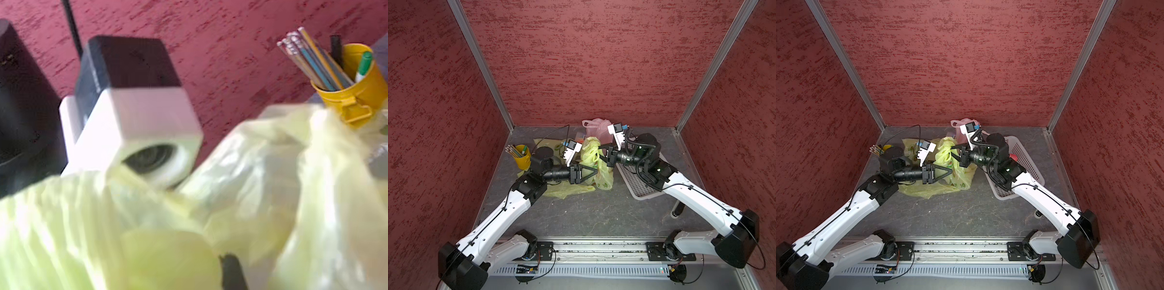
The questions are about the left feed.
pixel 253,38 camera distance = 27.1 in
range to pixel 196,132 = 5.0 in
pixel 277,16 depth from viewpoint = 26.7 in
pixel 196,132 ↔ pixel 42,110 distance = 4.4 in
